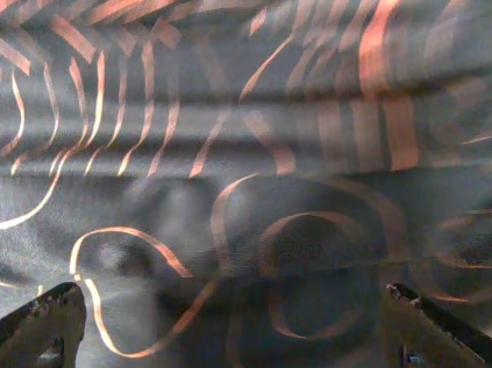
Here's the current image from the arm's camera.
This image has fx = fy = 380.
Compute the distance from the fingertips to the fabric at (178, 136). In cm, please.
~5.4cm

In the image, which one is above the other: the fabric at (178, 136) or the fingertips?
the fabric at (178, 136)

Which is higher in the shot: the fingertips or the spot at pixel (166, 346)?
the fingertips

